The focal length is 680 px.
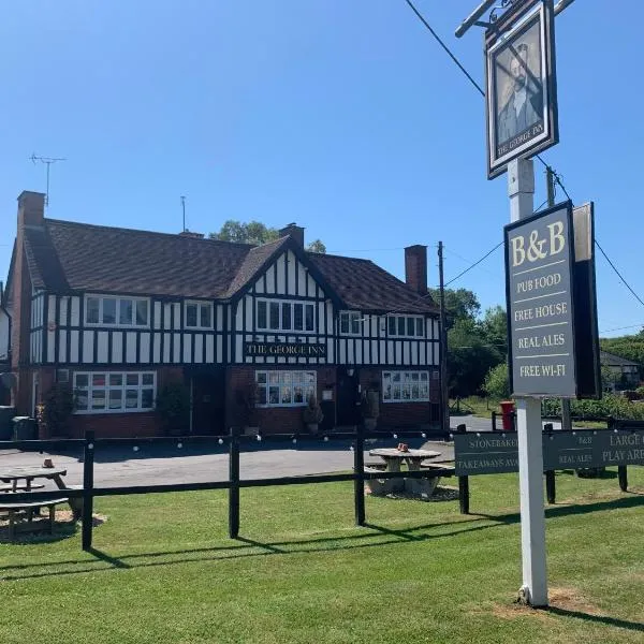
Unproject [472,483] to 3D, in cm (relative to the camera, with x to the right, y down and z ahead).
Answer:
(281, 301, 1263)

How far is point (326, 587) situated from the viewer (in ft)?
18.5

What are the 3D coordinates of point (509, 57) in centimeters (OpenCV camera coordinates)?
(162, -229, 586)

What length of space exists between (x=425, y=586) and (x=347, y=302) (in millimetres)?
25665

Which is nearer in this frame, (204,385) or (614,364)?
(204,385)

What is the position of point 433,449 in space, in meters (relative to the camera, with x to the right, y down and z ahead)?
(3.47, 3.98, 21.22)

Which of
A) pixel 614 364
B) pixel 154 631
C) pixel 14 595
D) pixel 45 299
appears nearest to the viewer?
pixel 154 631

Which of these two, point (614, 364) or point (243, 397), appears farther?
point (614, 364)

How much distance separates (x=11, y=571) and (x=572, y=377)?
17.2 feet

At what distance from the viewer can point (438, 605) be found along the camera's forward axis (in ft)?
16.7

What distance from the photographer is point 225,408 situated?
27.5 metres

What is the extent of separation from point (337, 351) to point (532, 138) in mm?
24892

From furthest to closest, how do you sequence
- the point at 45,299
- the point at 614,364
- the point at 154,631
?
1. the point at 614,364
2. the point at 45,299
3. the point at 154,631

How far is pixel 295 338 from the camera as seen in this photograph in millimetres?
29016

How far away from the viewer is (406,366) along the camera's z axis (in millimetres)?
32094

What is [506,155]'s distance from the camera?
5.88 meters

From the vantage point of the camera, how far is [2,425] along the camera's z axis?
24719mm

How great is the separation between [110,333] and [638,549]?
69.8 feet

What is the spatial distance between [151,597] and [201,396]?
74.0 feet

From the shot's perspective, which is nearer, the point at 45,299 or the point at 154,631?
the point at 154,631

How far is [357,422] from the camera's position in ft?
100

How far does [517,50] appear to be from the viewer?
5.73 metres

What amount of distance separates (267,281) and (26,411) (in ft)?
35.1
